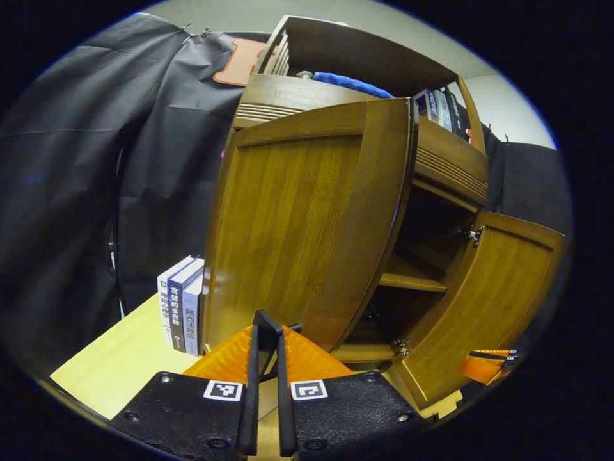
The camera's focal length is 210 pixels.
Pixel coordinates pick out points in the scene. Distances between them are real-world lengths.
The spot at (x=151, y=139) and the spot at (x=433, y=298) sit about 975 millimetres from each other.
The spot at (x=417, y=162) and the spot at (x=105, y=180) sit about 748 millimetres from each other.
The spot at (x=196, y=217) and the spot at (x=219, y=354) sit about 635 millimetres from each other.
The distance between the lens and the spot at (x=417, y=162) is 301 millimetres.
Relative to the camera, the spot at (x=219, y=354) sits at a depth of 85 millimetres.
